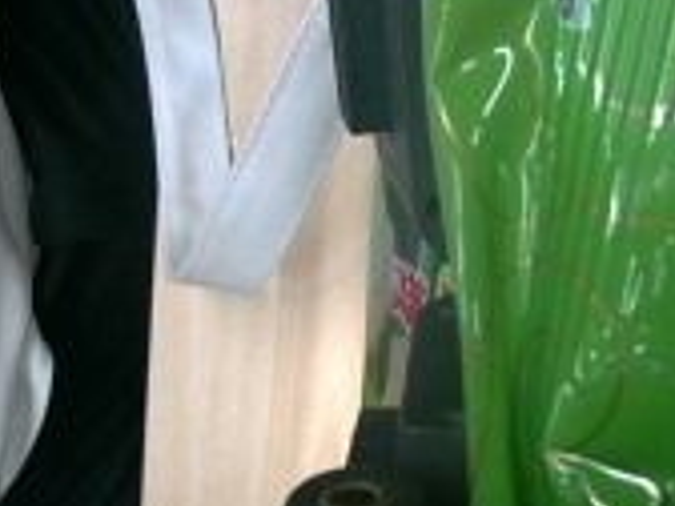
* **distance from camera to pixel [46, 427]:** 37.9 centimeters
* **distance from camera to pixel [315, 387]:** 30.4 centimeters
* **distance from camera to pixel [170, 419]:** 31.3 centimeters
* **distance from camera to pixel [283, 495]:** 30.7 centimeters
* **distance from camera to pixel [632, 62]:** 6.1 centimeters
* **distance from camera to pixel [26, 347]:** 35.3 centimeters
